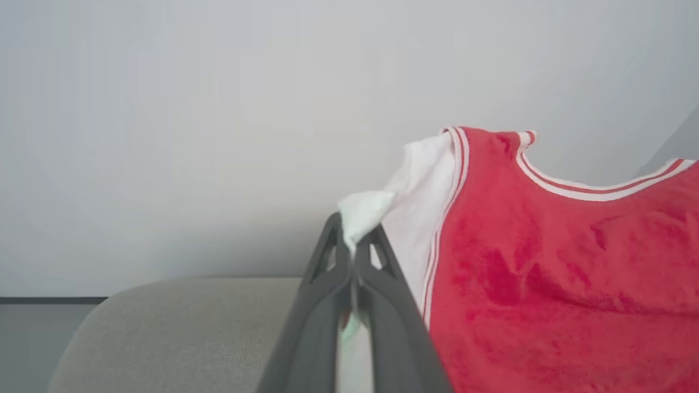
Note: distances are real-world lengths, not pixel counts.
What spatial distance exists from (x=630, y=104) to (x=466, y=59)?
10.95 inches

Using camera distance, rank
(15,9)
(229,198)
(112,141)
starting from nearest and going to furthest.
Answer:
(15,9), (112,141), (229,198)

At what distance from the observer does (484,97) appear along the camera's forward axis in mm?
479

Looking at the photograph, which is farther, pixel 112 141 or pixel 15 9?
pixel 112 141

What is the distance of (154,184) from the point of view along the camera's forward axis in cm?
55.4

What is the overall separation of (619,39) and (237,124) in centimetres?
50.3

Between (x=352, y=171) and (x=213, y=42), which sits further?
(x=352, y=171)

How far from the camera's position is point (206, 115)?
468 mm

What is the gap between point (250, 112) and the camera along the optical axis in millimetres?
469

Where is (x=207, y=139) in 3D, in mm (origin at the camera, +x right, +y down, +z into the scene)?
(-195, -79, 498)

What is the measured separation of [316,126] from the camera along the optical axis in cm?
49.3

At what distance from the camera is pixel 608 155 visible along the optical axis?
1.900 ft

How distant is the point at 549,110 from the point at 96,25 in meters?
0.57

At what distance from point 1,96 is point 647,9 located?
2.584 feet

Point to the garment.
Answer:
[624,290]

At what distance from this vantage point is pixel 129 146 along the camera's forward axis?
49.7 cm

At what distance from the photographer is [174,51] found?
40.3 cm

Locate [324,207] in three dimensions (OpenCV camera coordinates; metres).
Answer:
(-0.043, 0.019, 0.618)
